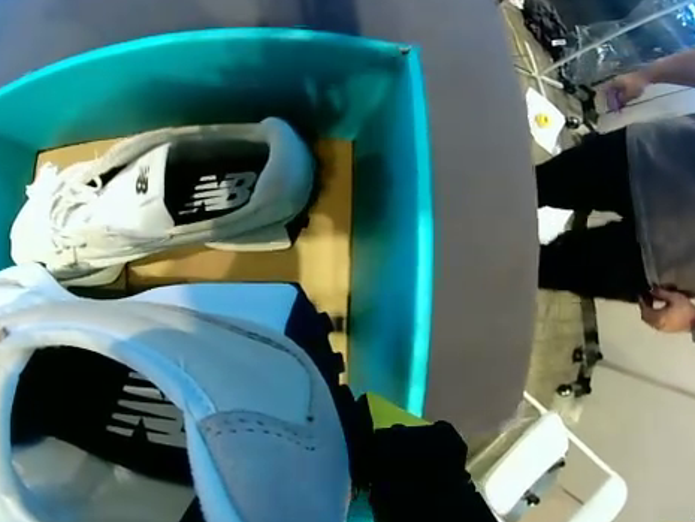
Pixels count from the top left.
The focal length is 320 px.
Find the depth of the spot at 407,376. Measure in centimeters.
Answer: 15.8
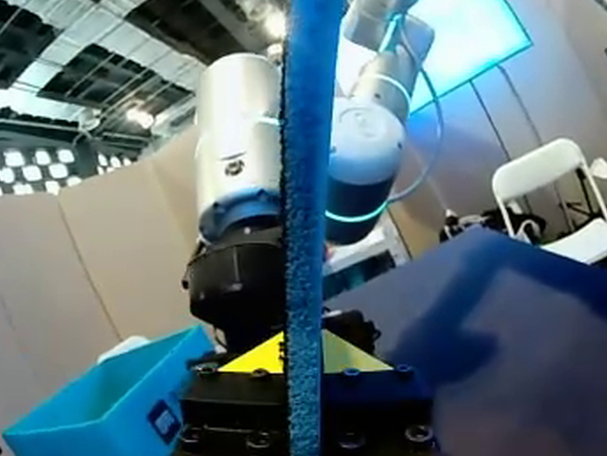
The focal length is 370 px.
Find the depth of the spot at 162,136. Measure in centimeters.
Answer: 757.9
